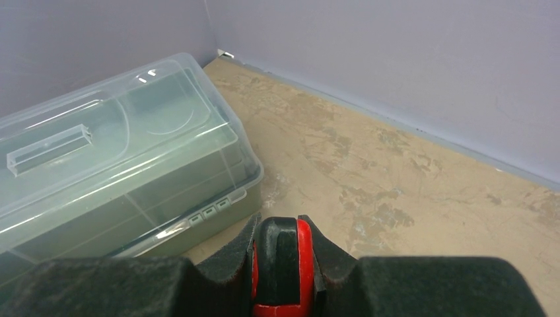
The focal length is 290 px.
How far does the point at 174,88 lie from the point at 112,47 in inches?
12.66

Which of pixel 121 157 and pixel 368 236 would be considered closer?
pixel 121 157

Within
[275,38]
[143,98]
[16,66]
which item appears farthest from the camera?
[275,38]

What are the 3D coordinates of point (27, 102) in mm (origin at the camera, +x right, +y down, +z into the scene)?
(-442, -104, 486)

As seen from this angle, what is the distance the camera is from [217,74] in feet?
2.386

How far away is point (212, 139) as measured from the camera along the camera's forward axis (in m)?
0.323

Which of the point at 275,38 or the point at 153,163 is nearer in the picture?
the point at 153,163

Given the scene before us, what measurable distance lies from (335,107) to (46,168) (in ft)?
1.666

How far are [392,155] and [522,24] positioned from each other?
0.266 m

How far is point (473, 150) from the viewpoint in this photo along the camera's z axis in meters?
0.553

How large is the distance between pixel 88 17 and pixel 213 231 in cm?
44.5

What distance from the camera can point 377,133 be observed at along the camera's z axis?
58.2 cm

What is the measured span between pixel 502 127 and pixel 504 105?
0.046m

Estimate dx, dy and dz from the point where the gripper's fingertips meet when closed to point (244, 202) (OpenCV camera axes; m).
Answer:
(-0.059, 0.033, 0.278)

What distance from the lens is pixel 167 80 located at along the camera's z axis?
37.0 cm

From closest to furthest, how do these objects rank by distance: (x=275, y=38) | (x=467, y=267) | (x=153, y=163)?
(x=467, y=267), (x=153, y=163), (x=275, y=38)

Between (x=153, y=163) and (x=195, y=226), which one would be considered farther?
(x=195, y=226)

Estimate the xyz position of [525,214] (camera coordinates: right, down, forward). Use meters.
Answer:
(0.394, 0.085, 0.463)

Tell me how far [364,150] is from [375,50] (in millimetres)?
189

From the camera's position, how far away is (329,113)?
62.3cm

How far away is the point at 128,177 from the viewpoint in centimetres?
29.6

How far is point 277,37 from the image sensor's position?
655 mm

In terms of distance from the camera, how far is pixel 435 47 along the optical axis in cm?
47.3

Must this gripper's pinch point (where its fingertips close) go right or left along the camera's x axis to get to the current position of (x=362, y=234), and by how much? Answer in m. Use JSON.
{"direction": "right", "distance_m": 0.126}

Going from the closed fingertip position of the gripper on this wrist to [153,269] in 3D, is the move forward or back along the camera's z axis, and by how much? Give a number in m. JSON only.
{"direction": "back", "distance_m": 0.114}

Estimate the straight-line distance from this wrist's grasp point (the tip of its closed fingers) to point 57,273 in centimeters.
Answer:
11.7

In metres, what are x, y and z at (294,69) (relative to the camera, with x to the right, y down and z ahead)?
(0.021, -0.225, 0.691)
